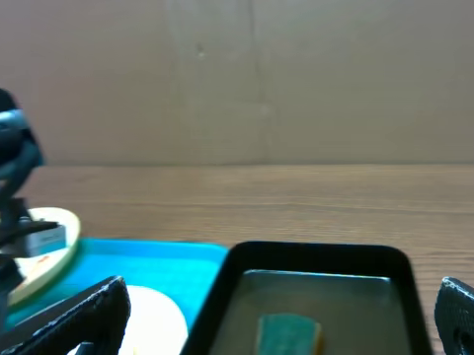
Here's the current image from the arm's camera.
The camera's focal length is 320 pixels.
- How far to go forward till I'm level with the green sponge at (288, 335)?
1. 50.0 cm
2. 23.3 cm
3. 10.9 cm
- 3
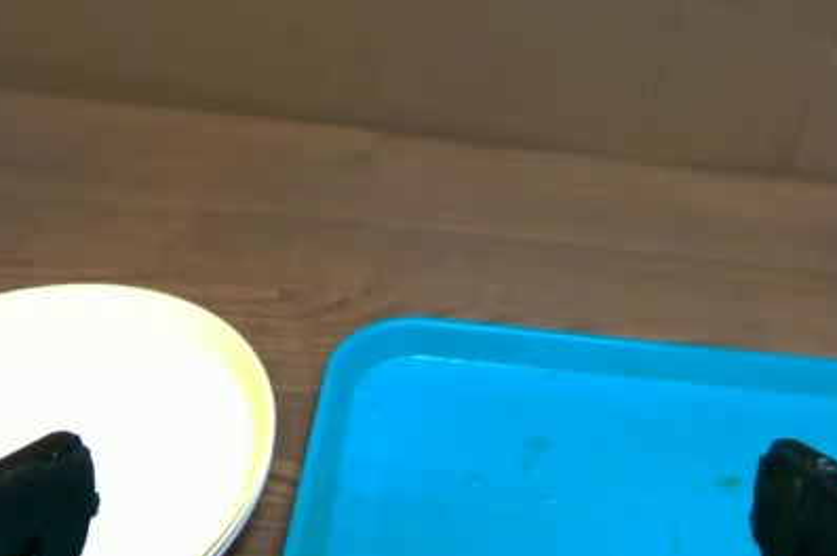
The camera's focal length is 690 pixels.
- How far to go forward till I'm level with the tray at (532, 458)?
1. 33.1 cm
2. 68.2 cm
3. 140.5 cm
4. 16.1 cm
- 4
